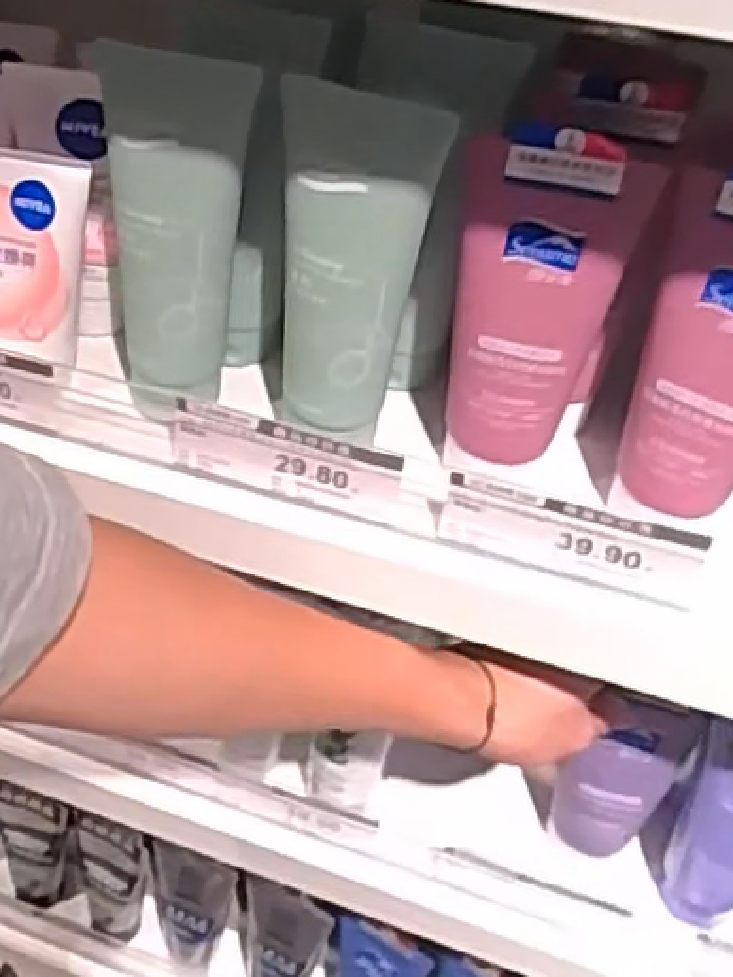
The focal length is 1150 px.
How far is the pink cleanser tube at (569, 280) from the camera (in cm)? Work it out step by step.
Endpoints: (559, 141), (528, 462)
Real size ≈ 12.6 cm
Apparent size = √((559 - 528)² + (462 - 141)²) = 322 px
Distance from the camera = focal length × real size / apparent size = 1150 × 12.6 / 322 = 45.0 cm
